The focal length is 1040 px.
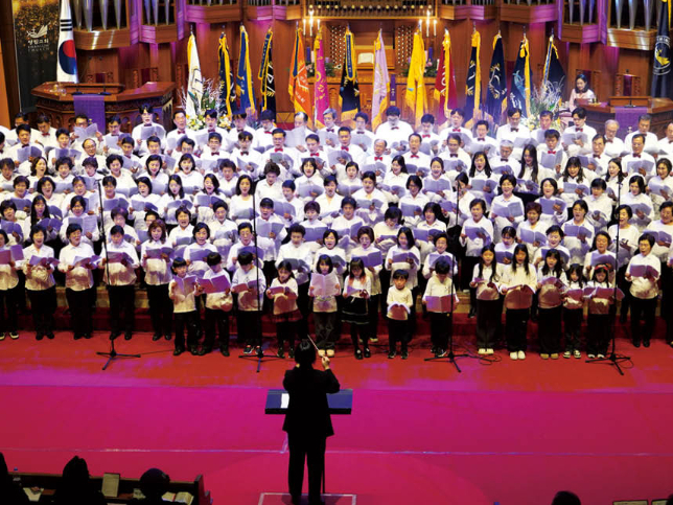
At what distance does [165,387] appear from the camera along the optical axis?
8998 mm

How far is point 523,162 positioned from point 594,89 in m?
5.33

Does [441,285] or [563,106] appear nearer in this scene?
[441,285]

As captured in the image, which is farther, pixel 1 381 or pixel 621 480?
pixel 1 381

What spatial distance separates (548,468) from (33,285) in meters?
5.24

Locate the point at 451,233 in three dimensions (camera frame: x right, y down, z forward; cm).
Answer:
(114, -19, 1029)

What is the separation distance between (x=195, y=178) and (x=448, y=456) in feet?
15.0

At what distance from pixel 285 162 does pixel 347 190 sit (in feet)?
2.91

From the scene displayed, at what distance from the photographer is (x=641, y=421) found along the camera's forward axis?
830cm

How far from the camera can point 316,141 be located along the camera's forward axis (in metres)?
11.3

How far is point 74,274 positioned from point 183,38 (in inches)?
308

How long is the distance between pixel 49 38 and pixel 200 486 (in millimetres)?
10558

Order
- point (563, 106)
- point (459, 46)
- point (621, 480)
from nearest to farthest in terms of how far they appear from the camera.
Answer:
point (621, 480), point (563, 106), point (459, 46)

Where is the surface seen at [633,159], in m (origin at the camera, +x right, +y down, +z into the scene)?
(3.07, -0.96, 10.80)

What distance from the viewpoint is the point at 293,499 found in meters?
6.95

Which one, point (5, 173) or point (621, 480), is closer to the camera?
point (621, 480)

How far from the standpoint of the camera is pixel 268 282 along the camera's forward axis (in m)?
10.2

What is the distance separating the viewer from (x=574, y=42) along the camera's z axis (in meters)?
15.7

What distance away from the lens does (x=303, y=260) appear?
9731 millimetres

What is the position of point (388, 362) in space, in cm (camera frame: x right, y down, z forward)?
(47, 101, 957)

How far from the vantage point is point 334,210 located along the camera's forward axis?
10.4 meters

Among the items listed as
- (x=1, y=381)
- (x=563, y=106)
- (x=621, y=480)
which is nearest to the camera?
(x=621, y=480)

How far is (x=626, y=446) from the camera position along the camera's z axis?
7.90 m
